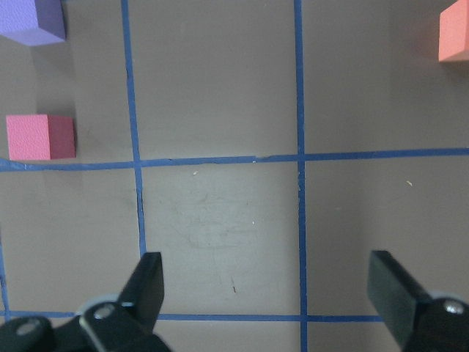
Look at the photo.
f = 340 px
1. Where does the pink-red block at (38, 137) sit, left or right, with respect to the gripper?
Left
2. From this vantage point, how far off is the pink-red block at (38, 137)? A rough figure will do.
46 cm
